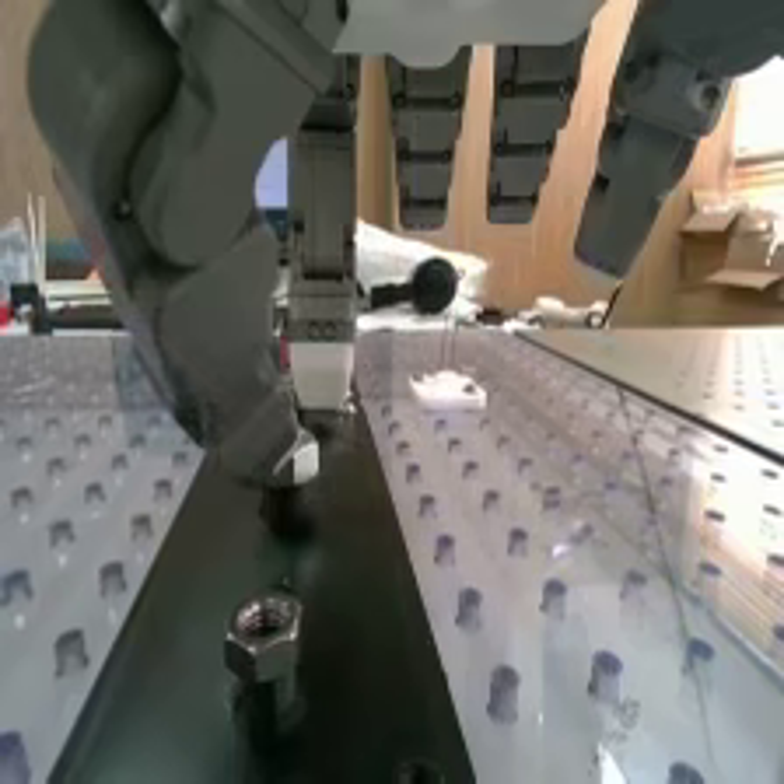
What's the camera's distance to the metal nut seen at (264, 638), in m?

0.083 m

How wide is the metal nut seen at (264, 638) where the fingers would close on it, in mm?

13 mm

